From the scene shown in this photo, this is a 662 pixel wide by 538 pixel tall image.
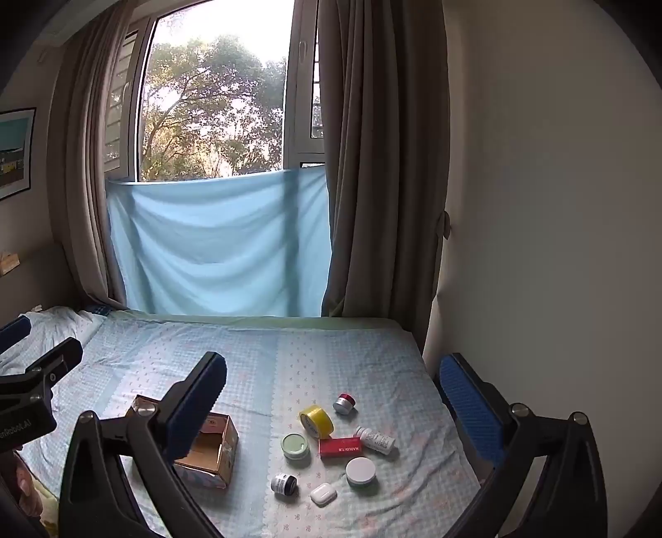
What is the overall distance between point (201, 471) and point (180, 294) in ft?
3.552

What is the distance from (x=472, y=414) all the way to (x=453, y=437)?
2.214ft

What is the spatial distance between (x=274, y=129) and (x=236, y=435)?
1.192 meters

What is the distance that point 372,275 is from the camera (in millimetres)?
1042

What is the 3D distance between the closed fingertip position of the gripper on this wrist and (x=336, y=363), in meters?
0.761

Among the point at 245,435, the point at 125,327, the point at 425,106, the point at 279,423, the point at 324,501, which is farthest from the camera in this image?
the point at 125,327

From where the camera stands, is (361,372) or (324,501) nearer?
(324,501)

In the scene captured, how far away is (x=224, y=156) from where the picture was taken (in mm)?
1014

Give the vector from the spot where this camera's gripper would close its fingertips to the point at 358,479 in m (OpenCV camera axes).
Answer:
(0.059, 0.396, 0.308)

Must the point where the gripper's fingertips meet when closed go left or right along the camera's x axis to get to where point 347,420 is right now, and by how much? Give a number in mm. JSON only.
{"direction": "right", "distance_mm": 44}

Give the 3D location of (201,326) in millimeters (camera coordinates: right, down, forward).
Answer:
(-555, 185, 977)

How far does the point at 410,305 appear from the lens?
3.641 feet

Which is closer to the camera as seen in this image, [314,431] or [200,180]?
[314,431]

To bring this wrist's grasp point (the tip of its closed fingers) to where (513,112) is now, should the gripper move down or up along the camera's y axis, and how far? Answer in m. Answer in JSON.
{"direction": "up", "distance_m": 0.530}

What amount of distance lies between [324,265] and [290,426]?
0.784 meters

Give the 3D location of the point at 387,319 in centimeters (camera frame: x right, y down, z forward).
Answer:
(25.0, 16.0, 111.0)

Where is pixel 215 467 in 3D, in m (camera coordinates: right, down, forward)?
(-0.292, 0.463, 0.464)

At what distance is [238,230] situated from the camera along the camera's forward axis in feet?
3.692

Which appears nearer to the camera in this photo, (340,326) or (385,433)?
(385,433)

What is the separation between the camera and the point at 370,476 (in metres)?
0.441

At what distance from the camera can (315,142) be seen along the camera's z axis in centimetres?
100.0

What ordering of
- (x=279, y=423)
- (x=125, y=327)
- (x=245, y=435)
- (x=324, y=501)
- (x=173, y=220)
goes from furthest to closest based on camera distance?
(x=173, y=220) > (x=125, y=327) > (x=279, y=423) > (x=245, y=435) > (x=324, y=501)

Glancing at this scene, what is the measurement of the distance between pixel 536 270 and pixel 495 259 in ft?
0.578

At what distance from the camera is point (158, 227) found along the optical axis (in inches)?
42.25

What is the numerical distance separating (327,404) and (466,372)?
0.685 metres

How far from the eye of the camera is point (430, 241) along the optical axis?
3.094 ft

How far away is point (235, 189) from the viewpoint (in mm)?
1045
